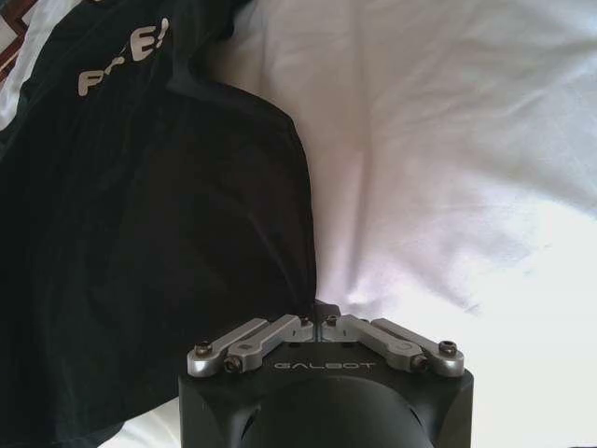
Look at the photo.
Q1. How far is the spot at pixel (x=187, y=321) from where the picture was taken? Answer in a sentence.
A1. The photo places the spot at pixel (x=187, y=321) at a depth of 28.0 centimeters.

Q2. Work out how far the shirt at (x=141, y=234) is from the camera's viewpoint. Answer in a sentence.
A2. Judging by eye, the shirt at (x=141, y=234) is 33.9 centimeters from the camera.

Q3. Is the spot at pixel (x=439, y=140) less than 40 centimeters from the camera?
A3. Yes

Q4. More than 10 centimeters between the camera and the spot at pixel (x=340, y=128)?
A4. Yes

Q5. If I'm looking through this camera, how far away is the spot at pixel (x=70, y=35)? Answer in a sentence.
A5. From where the picture was taken, the spot at pixel (x=70, y=35) is about 58.3 centimeters away.

